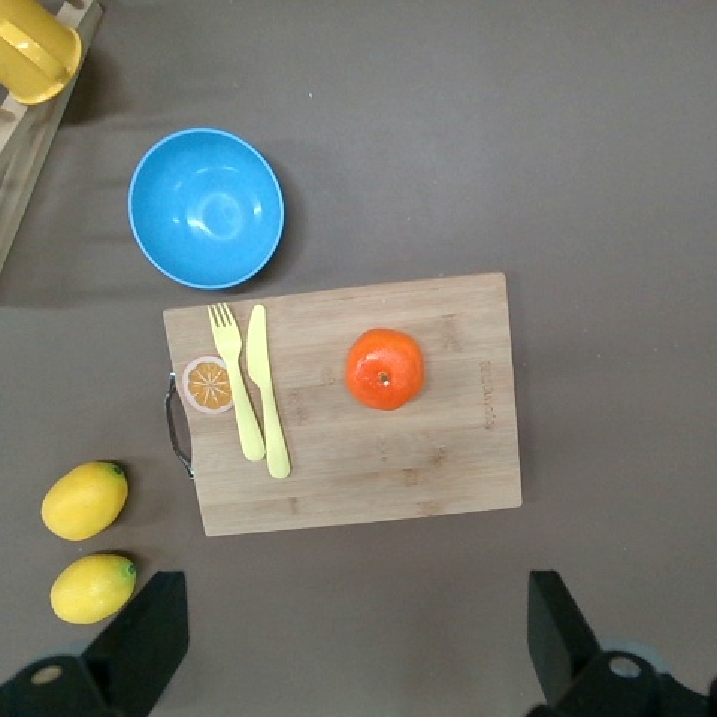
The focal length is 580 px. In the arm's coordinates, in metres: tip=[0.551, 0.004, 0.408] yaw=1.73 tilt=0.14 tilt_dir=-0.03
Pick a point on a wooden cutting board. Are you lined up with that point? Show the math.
Wooden cutting board: pixel (347, 478)
Going straight down, the gripper lands at: (394, 348)
Offset right in the picture ≈ -0.051 m
Offset up in the picture ≈ -0.142 m
Picture right, in the arm's axes = (cos(yaw), sin(yaw)) = (cos(1.73), sin(1.73)) = (-0.159, 0.987)
Picture up, in the arm's axes = (-sin(yaw), cos(yaw)) = (-0.987, -0.159)
Move = offset right · picture right + offset up · picture up = -0.051 · (-0.159, 0.987) + (-0.142) · (-0.987, -0.159) = (0.148, -0.028) m
Goal = tip + move = (0.551, 0.004) + (0.148, -0.028) = (0.699, -0.024) m
Distance to move = √(0.148² + (-0.028)²) = 0.151 m
Lined up (within 0.02 m)? 0.151 ≥ 0.02, so no
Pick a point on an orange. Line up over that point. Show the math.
Orange: pixel (384, 371)
Going straight down, the gripper lands at: (394, 348)
Offset right in the picture ≈ -0.008 m
Offset up in the picture ≈ -0.020 m
Picture right, in the arm's axes = (cos(yaw), sin(yaw)) = (cos(1.73), sin(1.73)) = (-0.159, 0.987)
Picture up, in the arm's axes = (-sin(yaw), cos(yaw)) = (-0.987, -0.159)
Move = offset right · picture right + offset up · picture up = -0.008 · (-0.159, 0.987) + (-0.020) · (-0.987, -0.159) = (0.021, -0.005) m
Goal = tip + move = (0.551, 0.004) + (0.021, -0.005) = (0.572, -0.001) m
Distance to move = √(0.021² + (-0.005)²) = 0.022 m
Already lined up (within 0.02 m)? 0.022 ≥ 0.02, so no
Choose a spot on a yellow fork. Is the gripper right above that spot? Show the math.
Yellow fork: pixel (236, 380)
Going straight down, the gripper lands at: (394, 348)
Offset right in the picture ≈ -0.154 m
Offset up in the picture ≈ -0.038 m
Picture right, in the arm's axes = (cos(yaw), sin(yaw)) = (cos(1.73), sin(1.73)) = (-0.159, 0.987)
Picture up, in the arm's axes = (-sin(yaw), cos(yaw)) = (-0.987, -0.159)
Move = offset right · picture right + offset up · picture up = -0.154 · (-0.159, 0.987) + (-0.038) · (-0.987, -0.159) = (0.062, -0.146) m
Goal = tip + move = (0.551, 0.004) + (0.062, -0.146) = (0.613, -0.142) m
Distance to move = √(0.062² + (-0.146)²) = 0.159 m
Lined up (within 0.02 m)? 0.159 ≥ 0.02, so no
